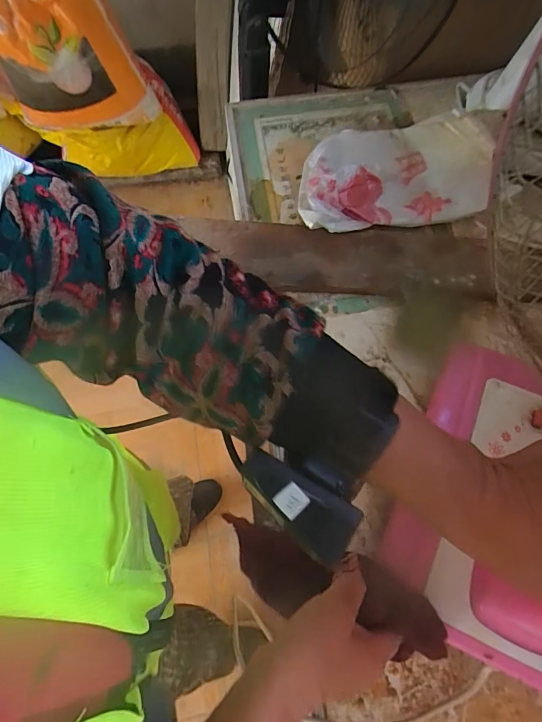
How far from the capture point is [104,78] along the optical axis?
113.8 centimetres

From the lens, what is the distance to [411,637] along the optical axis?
0.31 metres

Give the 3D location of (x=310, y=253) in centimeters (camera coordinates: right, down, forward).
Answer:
(5.0, -13.7, 51.9)

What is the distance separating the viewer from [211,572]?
112.4 centimetres

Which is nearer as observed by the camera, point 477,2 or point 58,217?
point 58,217

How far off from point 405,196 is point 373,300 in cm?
15.7

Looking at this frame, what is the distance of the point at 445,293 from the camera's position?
1.671 feet

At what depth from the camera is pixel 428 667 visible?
15.18 inches

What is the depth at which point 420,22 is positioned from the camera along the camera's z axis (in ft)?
1.94

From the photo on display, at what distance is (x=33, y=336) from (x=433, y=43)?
0.68 meters

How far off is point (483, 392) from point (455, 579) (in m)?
0.18

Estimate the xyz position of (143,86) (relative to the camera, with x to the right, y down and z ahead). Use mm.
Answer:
(-379, -815, 1212)

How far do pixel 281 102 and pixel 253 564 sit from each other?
64.3 cm

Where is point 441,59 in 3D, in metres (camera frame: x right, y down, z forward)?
(0.257, -0.455, 0.618)

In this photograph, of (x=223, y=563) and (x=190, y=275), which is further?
(x=223, y=563)

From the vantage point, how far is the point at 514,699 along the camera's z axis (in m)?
0.38

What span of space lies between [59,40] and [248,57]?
713 millimetres

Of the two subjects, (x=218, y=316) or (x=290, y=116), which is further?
(x=290, y=116)

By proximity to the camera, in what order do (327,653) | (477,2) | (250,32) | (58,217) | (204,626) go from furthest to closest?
(204,626) > (250,32) > (477,2) > (327,653) > (58,217)

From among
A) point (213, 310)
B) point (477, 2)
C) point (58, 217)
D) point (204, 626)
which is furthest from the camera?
point (204, 626)

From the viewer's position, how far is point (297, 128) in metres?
0.62

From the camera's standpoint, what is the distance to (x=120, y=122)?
1293 mm

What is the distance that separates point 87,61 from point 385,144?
94.9 cm
